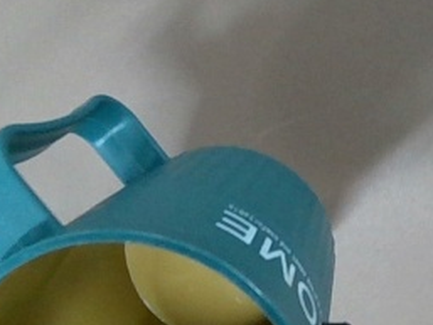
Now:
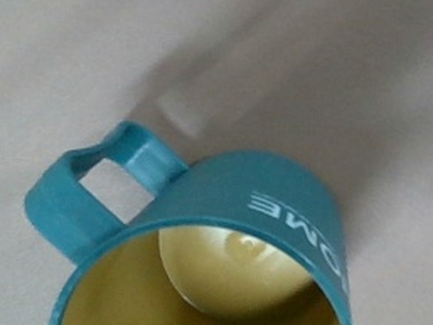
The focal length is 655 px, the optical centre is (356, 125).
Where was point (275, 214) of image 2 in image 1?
moved
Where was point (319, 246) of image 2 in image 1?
moved
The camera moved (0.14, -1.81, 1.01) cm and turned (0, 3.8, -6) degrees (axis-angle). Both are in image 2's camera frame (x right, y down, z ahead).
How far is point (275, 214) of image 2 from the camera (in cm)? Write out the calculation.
Same point in image 1: it moved, so can't triangulate
Estimated depth: about 18.3 cm
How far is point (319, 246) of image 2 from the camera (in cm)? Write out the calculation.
Same point in image 1: it moved, so can't triangulate
Estimated depth: about 18.5 cm
